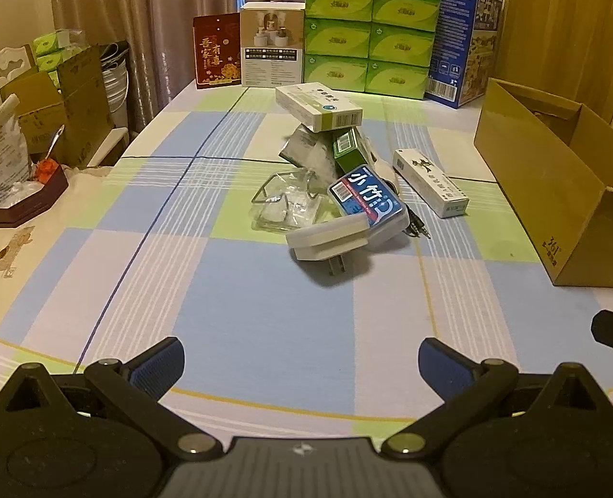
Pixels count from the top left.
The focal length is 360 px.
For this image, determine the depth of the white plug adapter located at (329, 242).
29.4 cm
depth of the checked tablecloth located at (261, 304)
29.7 cm
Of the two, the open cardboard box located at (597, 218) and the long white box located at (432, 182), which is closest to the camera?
the open cardboard box
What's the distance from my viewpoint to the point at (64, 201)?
84.8 cm
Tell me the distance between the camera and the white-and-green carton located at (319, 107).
41.2 cm
